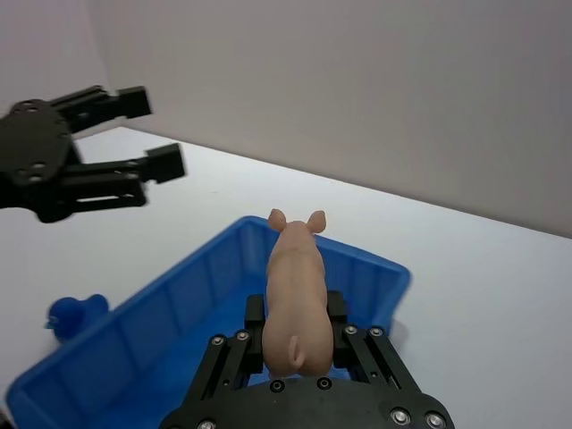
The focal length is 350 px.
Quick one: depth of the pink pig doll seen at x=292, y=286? About 155 millimeters.
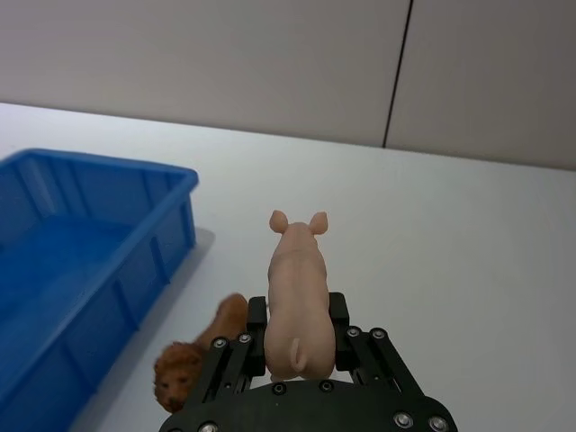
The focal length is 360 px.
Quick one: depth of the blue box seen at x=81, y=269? About 301 millimeters.
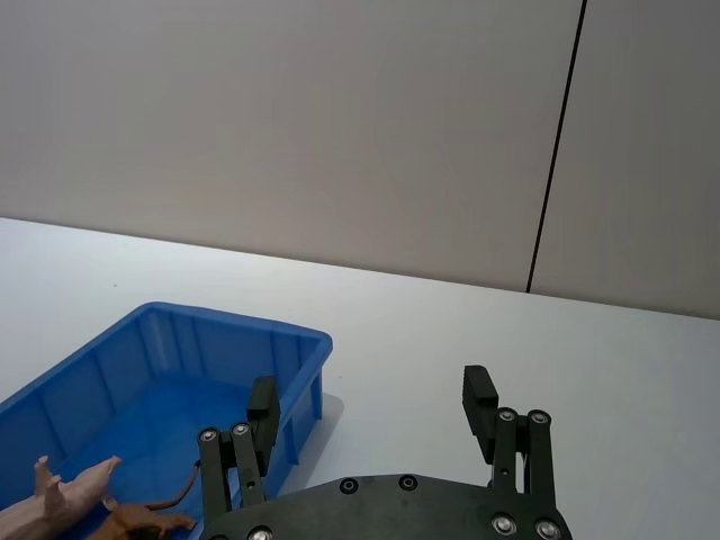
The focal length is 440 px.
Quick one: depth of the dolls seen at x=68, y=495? About 260 millimeters.
